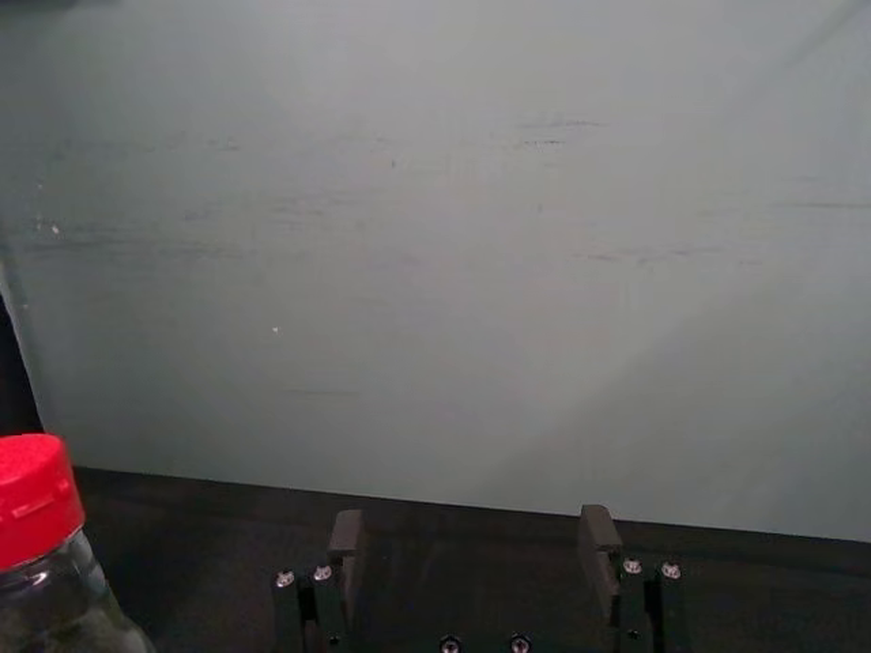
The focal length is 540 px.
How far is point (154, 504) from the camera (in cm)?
53.0
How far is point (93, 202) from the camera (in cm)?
71.2
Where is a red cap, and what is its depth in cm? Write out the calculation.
Location: (41, 506)
Edges: (42, 434), (42, 555)
Size in the image = 555 - 434 = 121 px
True size ~ 2.9 cm
Depth = focal length * true size / size in the image = 540 * 2.9 / 121 = 12.9 cm
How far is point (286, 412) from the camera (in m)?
0.747
